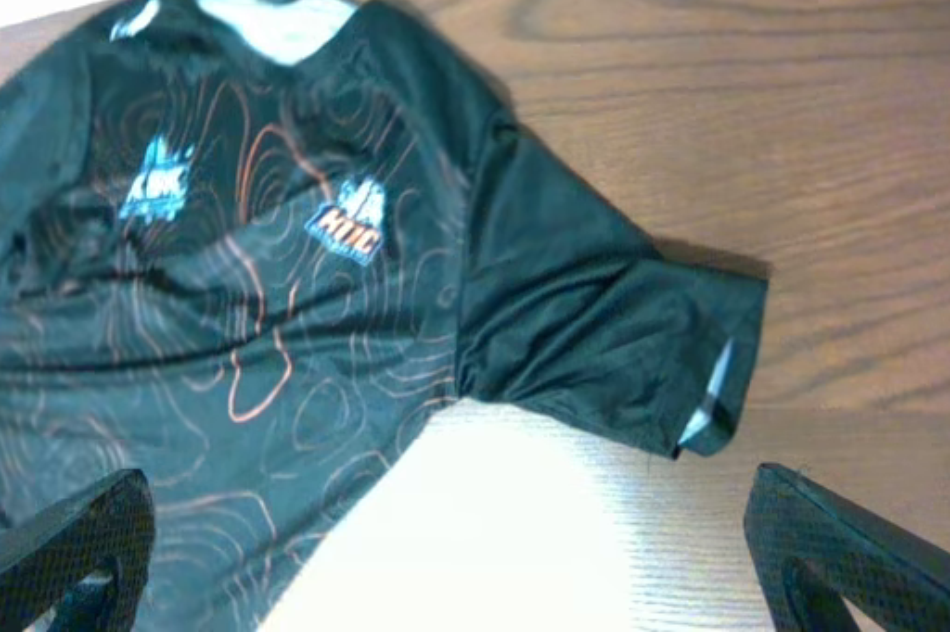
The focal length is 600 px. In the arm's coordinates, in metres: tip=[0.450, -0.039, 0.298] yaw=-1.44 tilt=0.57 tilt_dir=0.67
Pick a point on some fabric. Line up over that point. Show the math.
Fabric: pixel (279, 252)
Going straight down, the gripper lands at: (597, 374)
Error right in the image ≈ -0.241 m
Error up in the image ≈ 0.085 m
Image right, in the arm's axes = (cos(yaw), sin(yaw)) = (cos(-1.44), sin(-1.44)) = (0.130, -0.991)
Image up, in the arm's axes = (-sin(yaw), cos(yaw)) = (0.991, 0.130)
Move = error right * image right + error up * image up = -0.241 * (0.130, -0.991) + 0.085 * (0.991, 0.130) = (0.053, 0.250) m
Target = tip + move = (0.450, -0.039) + (0.053, 0.250) = (0.503, 0.211) m
Length of the move = sqrt(0.053^2 + 0.250^2) = 0.256 m
Lined up before moving (within 0.02 m)? 0.256 >= 0.02, so no
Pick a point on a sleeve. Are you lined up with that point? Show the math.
Sleeve: pixel (609, 334)
Going straight down, the gripper lands at: (597, 374)
Error right in the image ≈ 0.008 m
Error up in the image ≈ 0.025 m
Image right, in the arm's axes = (cos(yaw), sin(yaw)) = (cos(-1.44), sin(-1.44)) = (0.130, -0.991)
Image up, in the arm's axes = (-sin(yaw), cos(yaw)) = (0.991, 0.130)
Move = error right * image right + error up * image up = 0.008 * (0.130, -0.991) + 0.025 * (0.991, 0.130) = (0.026, -0.005) m
Target = tip + move = (0.450, -0.039) + (0.026, -0.005) = (0.476, -0.044) m
Length of the move = sqrt(0.026^2 + (-0.005)^2) = 0.026 m
Lined up (within 0.02 m)? 0.026 >= 0.02, so no
